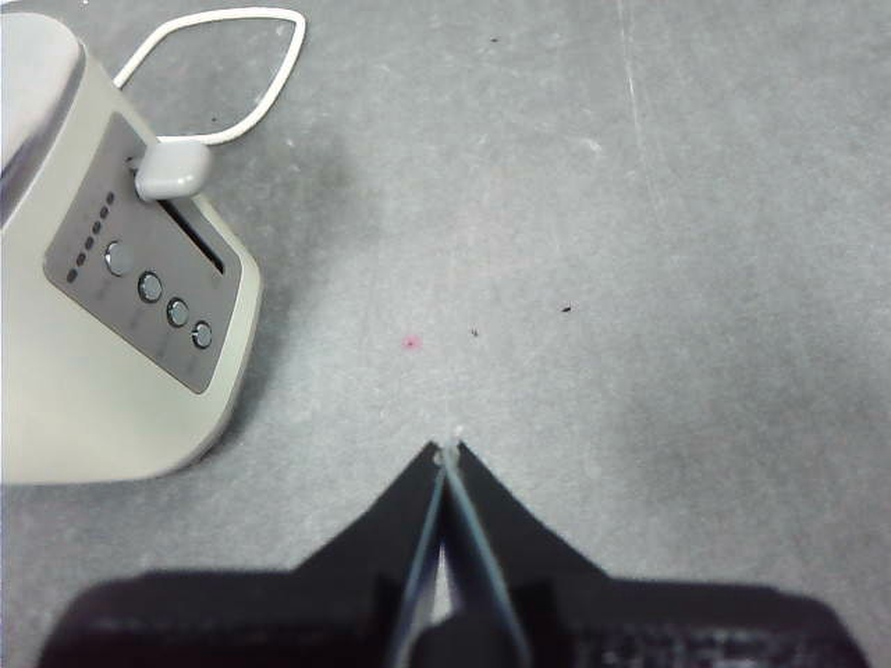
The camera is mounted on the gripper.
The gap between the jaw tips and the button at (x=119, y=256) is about seven inches.
